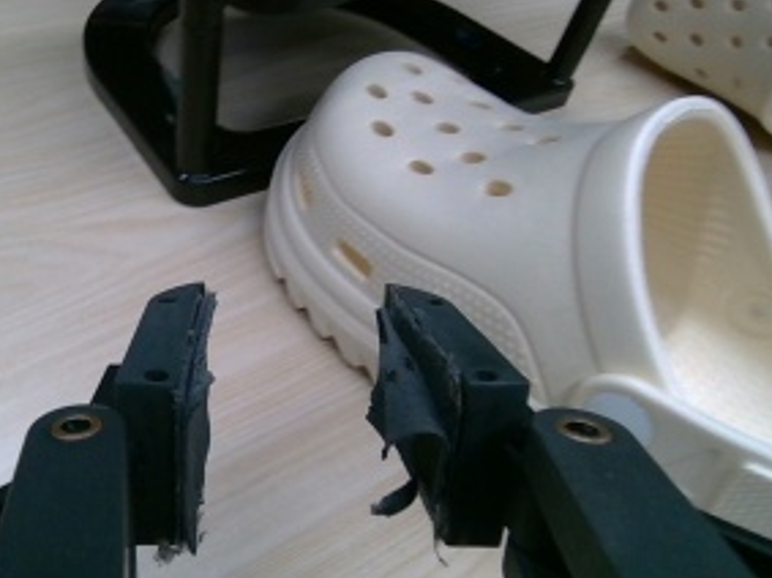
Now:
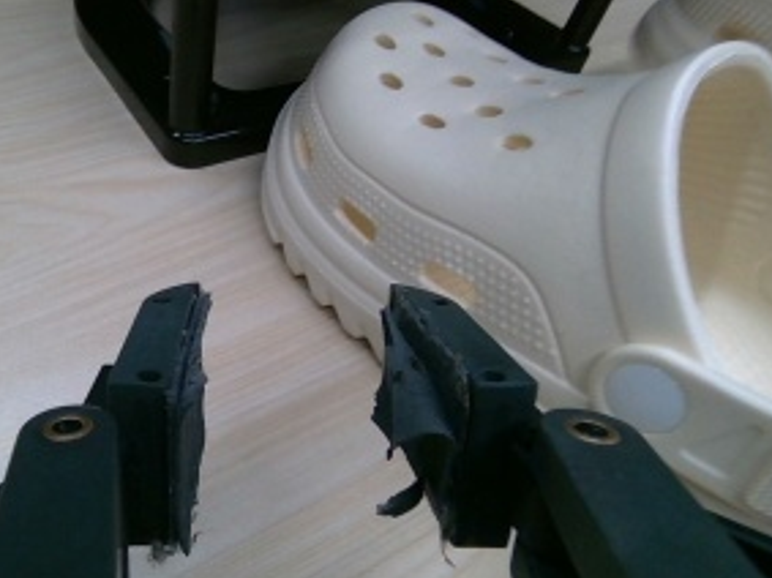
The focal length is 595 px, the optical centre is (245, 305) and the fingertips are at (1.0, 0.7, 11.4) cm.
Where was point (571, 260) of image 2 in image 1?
[548, 298]
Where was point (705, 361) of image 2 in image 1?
[669, 390]
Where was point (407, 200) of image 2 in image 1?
[400, 241]
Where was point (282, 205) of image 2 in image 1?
[284, 242]
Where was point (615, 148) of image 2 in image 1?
[585, 197]
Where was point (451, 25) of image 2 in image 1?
[438, 73]
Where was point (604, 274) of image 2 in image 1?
[578, 310]
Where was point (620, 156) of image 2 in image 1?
[589, 204]
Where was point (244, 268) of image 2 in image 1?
[249, 302]
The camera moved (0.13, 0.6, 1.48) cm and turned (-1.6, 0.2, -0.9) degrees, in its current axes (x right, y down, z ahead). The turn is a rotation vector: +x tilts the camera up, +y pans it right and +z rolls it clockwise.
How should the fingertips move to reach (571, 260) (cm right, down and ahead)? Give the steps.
Match in image 1: (548, 298)
Lens distortion: small
Without the rotation = (548, 298) rotated by (1.6, -0.2, 0.9) degrees = (546, 286)
Disparity in y = 286 - 260 = 26 px
Pixels from centre = 286 - 305 = -19 px
Depth = (focal length * move down - pixels from centre * move ahead) / disparity = (595 * 0.6 - (-19) * 1.48) / 26 = (357 - (-28.12)) / 26 = 385.12 / 26 = 14.8 cm
Right of the camera = (x - centre x) * depth / focal length = (571 - 245) * 14.8 / 595 = 8.1 cm
Down from the camera = (y - centre y) * depth / focal length = (260 - 305) * 14.8 / 595 = -1.1 cm
Offset = (right, down, depth) - fingertips = (8.1, -1.1, 14.8) - (1.0, 0.7, 11.4) = (7.1, -1.8, 3.4) cm
Is that point where the fingertips would close? no
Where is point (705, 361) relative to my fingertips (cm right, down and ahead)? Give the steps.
Match in image 1: (669, 390)
Lens distortion: small
Without the rotation = (669, 390) rotated by (1.6, -0.2, 0.9) degrees = (663, 380)
Disparity in x = 663 - 705 = -42 px
Pixels from centre = 663 - 245 = 418 px
Depth = (focal length * move right - pixels from centre * move ahead) / disparity = (595 * 0.13 - 418 * 1.48) / (-42) = (77.35 - 618.64) / (-42) = -541.29 / (-42) = 12.9 cm
Right of the camera = (x - centre x) * depth / focal length = (705 - 245) * 12.9 / 595 = 10.0 cm
Down from the camera = (y - centre y) * depth / focal length = (361 - 305) * 12.9 / 595 = 1.2 cm
Offset = (right, down, depth) - fingertips = (10.0, 1.2, 12.9) - (1.0, 0.7, 11.4) = (9.0, 0.5, 1.5) cm
Is that point where the fingertips would close? no
